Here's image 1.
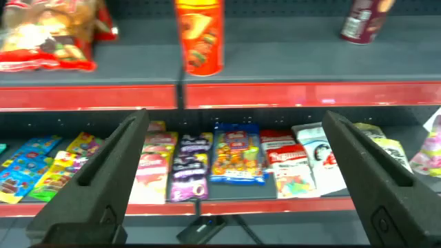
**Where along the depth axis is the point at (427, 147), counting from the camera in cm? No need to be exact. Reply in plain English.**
About 68cm.

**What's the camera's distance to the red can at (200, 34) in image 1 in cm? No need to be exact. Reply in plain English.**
Looks like 33cm.

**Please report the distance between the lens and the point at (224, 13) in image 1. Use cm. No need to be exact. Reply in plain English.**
Roughly 56cm.

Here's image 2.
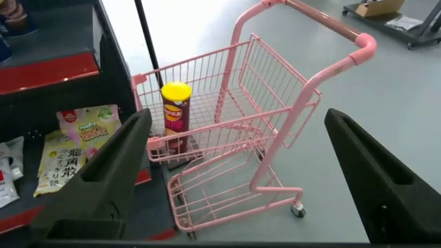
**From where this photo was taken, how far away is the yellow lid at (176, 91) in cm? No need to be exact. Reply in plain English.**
That's 52cm.

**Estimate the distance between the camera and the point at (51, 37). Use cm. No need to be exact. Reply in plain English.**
Its depth is about 47cm.

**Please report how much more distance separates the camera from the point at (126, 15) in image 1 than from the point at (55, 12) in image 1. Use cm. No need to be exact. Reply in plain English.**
Something like 18cm.

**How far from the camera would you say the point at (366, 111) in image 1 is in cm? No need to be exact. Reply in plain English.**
Its depth is about 82cm.

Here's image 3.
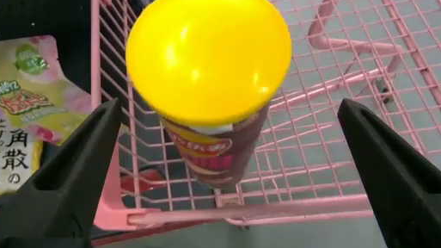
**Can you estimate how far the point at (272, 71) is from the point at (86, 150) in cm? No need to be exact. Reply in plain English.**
approx 7cm

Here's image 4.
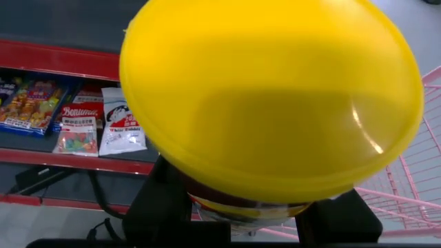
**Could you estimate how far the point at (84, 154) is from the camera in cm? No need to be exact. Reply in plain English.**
Roughly 66cm from the viewpoint.

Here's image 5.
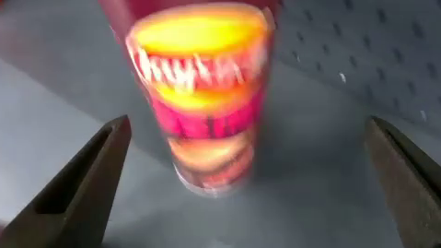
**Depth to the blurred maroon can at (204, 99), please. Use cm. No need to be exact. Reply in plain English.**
Its depth is about 12cm.

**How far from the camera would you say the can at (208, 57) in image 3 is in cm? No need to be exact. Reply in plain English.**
11cm.

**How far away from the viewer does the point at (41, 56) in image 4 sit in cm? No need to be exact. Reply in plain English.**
It's roughly 32cm from the lens.

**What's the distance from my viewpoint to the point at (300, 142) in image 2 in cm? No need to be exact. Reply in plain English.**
Maybe 146cm.

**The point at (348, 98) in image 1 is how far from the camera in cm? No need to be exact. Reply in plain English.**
It's about 38cm away.

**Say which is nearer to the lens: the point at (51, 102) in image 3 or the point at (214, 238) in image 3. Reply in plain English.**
That's the point at (51, 102) in image 3.

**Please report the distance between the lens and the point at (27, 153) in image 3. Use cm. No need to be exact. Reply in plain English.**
I'd say 44cm.

